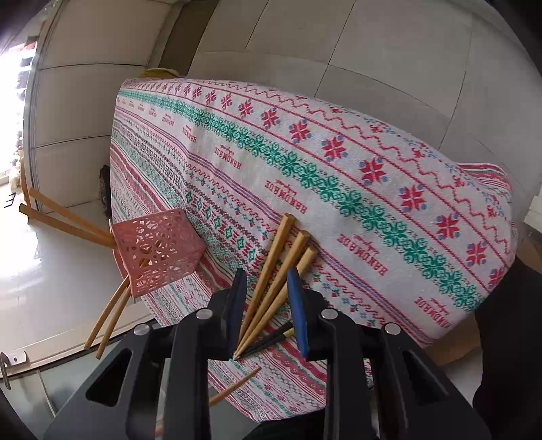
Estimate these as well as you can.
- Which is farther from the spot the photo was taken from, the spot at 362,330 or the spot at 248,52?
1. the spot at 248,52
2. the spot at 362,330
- 1
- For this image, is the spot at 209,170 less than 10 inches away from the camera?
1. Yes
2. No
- 1
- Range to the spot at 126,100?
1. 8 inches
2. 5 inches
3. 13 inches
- 3
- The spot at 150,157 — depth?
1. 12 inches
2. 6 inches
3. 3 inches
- 1
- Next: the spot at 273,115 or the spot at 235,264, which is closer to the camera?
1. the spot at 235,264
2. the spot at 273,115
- 2
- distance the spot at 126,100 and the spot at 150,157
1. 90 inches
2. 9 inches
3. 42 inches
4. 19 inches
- 2
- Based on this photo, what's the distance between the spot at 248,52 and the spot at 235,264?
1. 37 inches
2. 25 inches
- 2
